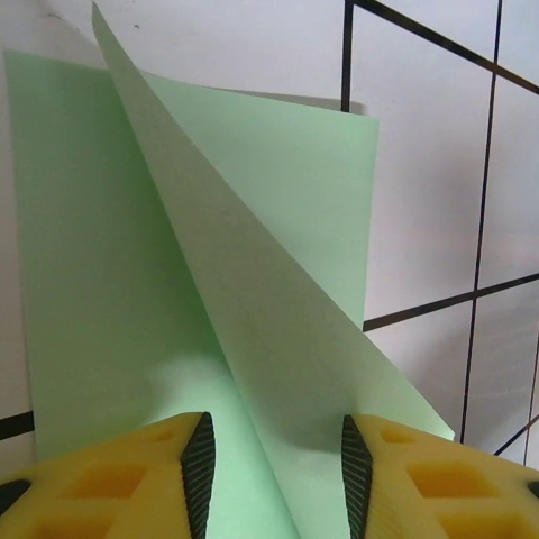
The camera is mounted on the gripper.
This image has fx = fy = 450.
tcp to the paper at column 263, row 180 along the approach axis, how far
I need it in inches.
The paper at column 263, row 180: 1.7 inches.
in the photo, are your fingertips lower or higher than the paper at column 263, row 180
In the photo, the fingertips appear lower than the paper at column 263, row 180.
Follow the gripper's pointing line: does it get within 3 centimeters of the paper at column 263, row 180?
nope
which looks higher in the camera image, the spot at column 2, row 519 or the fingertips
The fingertips are higher in the camera image.
